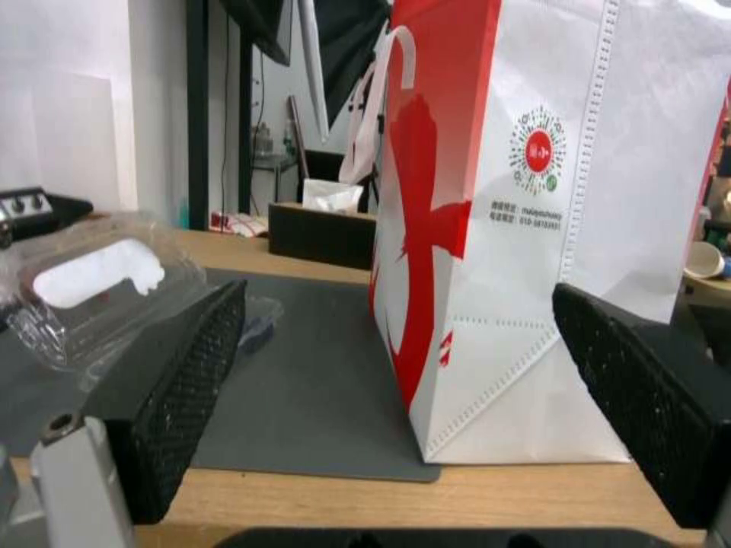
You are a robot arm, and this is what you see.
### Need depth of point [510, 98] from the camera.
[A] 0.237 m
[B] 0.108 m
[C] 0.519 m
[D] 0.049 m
[A] 0.237 m

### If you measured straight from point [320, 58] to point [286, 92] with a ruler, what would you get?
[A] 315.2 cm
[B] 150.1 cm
[B] 150.1 cm

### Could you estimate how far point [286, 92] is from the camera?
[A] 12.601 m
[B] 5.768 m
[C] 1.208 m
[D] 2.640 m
[D] 2.640 m

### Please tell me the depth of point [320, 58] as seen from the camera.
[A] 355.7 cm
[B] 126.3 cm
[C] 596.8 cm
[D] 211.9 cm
[B] 126.3 cm

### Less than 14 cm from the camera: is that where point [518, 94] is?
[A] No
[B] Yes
[A] No

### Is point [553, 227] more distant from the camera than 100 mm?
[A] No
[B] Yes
[B] Yes

